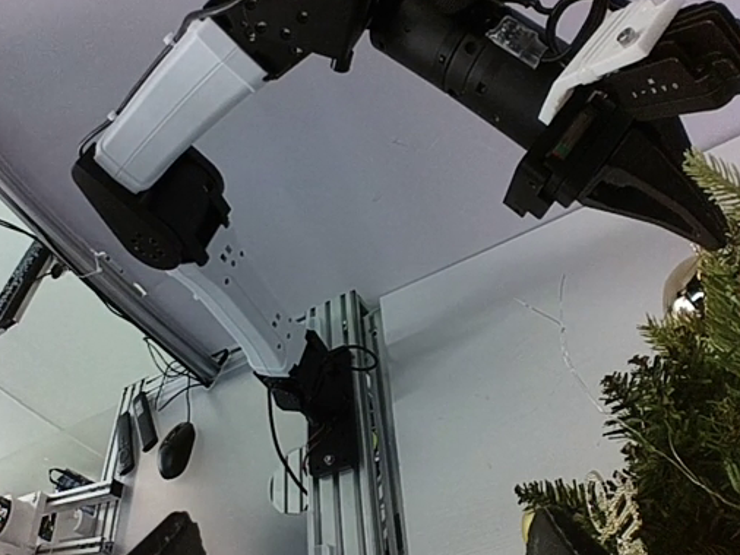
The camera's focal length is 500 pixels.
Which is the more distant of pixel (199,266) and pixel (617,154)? pixel (199,266)
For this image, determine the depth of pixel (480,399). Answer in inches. about 23.2 in
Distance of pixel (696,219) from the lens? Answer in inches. about 7.7 in
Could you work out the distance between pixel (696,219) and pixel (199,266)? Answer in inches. about 15.0 in
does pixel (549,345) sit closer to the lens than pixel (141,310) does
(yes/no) yes
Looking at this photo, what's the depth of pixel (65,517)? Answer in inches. about 31.6 in
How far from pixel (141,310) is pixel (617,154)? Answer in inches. about 30.2 in
